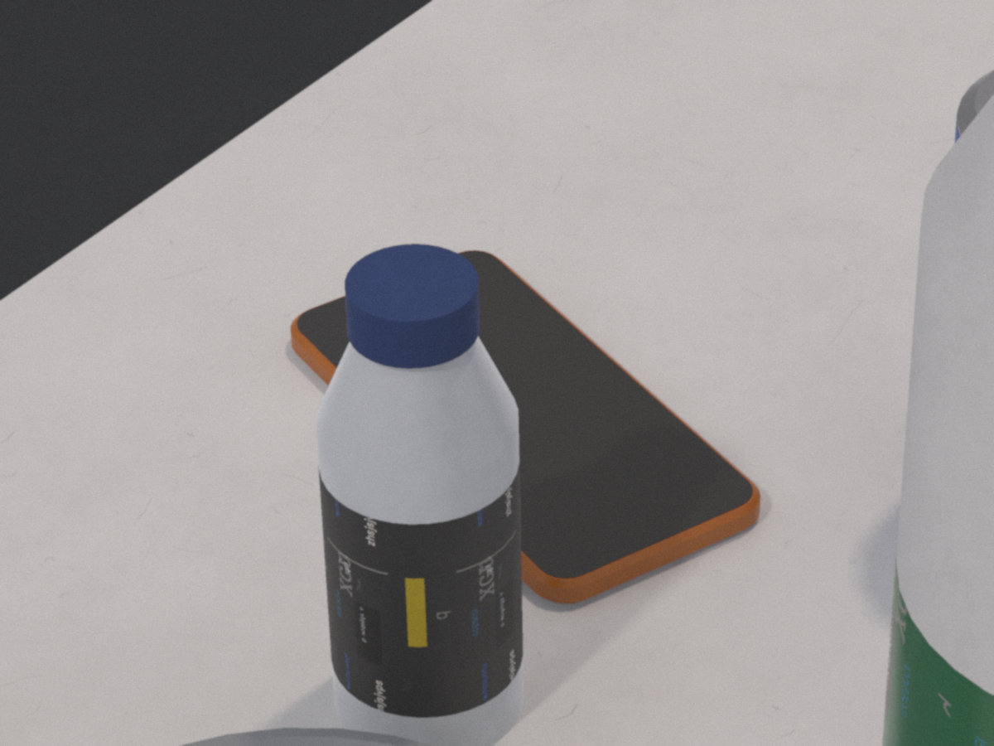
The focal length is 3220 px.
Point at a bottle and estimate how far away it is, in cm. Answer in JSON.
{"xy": [421, 508], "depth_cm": 72.9}
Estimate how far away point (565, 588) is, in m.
0.817
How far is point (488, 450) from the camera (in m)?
0.729
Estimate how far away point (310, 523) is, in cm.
85.0
